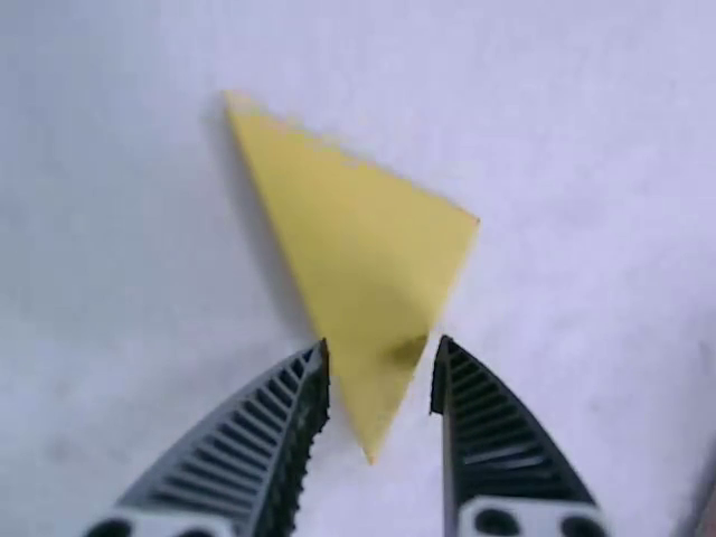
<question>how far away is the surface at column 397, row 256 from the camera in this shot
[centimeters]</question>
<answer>13.4 cm.</answer>
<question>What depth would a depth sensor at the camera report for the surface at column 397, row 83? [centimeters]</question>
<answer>13.2 cm.</answer>
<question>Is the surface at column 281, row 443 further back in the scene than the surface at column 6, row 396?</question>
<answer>No.</answer>
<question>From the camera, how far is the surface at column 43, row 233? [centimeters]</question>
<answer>12.6 cm.</answer>
